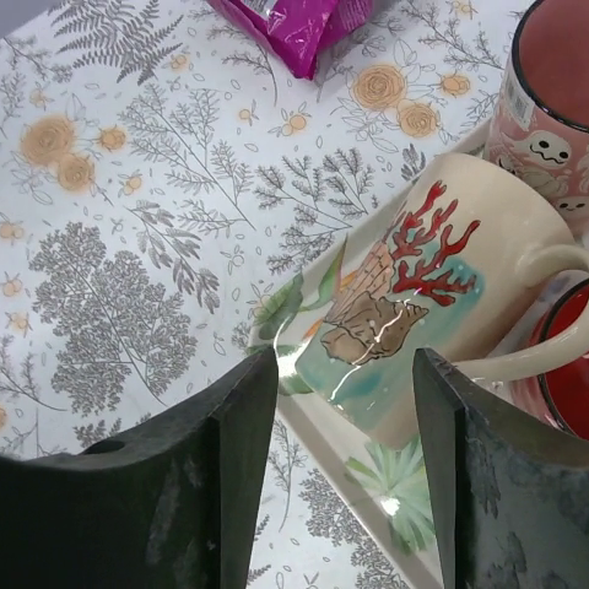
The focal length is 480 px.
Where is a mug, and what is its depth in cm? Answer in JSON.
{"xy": [469, 250], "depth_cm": 22.3}
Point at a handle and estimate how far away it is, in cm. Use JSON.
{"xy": [558, 350], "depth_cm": 19.2}
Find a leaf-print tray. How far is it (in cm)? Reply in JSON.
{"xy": [382, 481], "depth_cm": 28.8}
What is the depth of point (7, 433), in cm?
32.6
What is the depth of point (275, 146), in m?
0.354
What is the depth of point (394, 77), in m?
0.357
